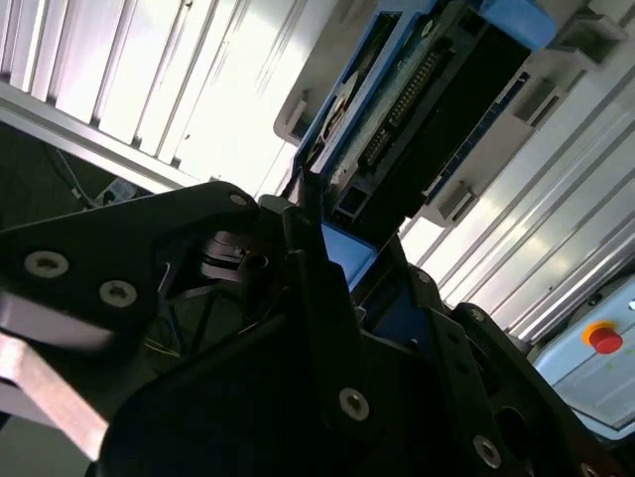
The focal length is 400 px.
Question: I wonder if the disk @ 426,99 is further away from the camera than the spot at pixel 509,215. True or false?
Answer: false

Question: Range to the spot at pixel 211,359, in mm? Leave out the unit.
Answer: 69

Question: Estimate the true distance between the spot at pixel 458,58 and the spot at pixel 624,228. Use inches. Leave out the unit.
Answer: 17.2

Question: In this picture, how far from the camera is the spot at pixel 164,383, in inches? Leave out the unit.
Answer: 2.4

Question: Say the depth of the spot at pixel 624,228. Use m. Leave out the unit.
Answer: 0.422

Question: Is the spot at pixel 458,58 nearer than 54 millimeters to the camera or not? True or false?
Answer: false

